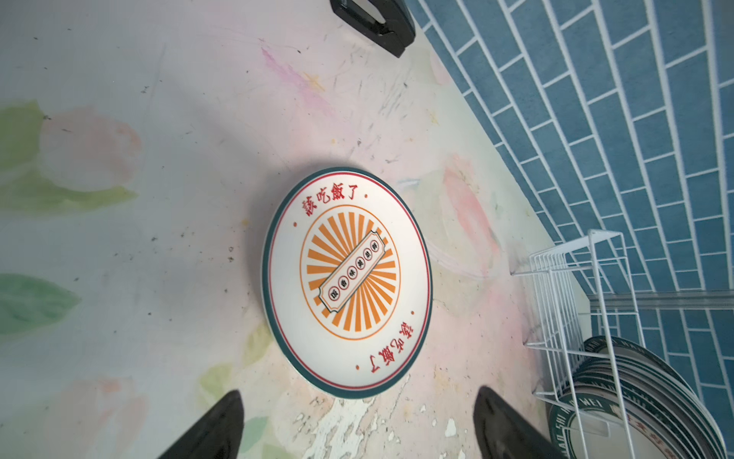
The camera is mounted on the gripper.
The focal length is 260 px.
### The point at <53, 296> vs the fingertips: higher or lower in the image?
higher

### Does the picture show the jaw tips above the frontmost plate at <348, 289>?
no

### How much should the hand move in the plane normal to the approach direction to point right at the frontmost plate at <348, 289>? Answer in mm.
left by 6 and down by 45

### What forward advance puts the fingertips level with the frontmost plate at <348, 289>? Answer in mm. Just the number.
130

